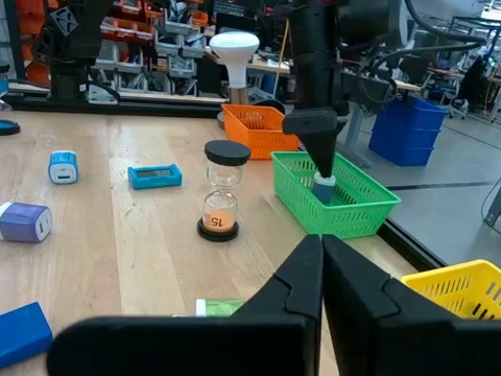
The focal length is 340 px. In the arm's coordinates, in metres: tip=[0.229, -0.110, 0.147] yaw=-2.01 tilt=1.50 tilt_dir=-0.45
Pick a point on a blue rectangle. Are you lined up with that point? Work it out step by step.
Blue rectangle: at (9, 338)
Spot straight below the gripper: below the image
Gap right in the image ≈ -0.166 m
Gap up in the image ≈ 0.064 m
Image right, in the arm's axes = (cos(yaw), sin(yaw)) = (cos(-2.01), sin(-2.01)) = (-0.425, -0.905)
Image up, in the arm's axes = (-sin(yaw), cos(yaw)) = (0.905, -0.425)
Move = gap right × image right + gap up × image up = -0.166 × (-0.425, -0.905) + 0.064 × (0.905, -0.425) = (0.128, 0.123) m
New position = tip + move = (0.229, -0.110) + (0.128, 0.123) = (0.357, 0.013) m
Length of the move = √(0.128² + 0.123²) = 0.178 m
Lined up (within 0.02 m)? 0.178 ≥ 0.02, so no
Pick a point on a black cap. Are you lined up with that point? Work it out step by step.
Black cap: at (228, 153)
Spot straight below the gripper: below the image
Gap right in the image ≈ -0.059 m
Gap up in the image ≈ 0.230 m
Image right, in the arm's axes = (cos(yaw), sin(yaw)) = (cos(-2.01), sin(-2.01)) = (-0.425, -0.905)
Image up, in the arm's axes = (-sin(yaw), cos(yaw)) = (0.905, -0.425)
Move = gap right × image right + gap up × image up = -0.059 × (-0.425, -0.905) + 0.230 × (0.905, -0.425) = (0.233, -0.044) m
New position = tip + move = (0.229, -0.110) + (0.233, -0.044) = (0.462, -0.154) m
Length of the move = √(0.233² + (-0.044)²) = 0.237 m
Lined up (within 0.02 m)? 0.237 ≥ 0.02, so no
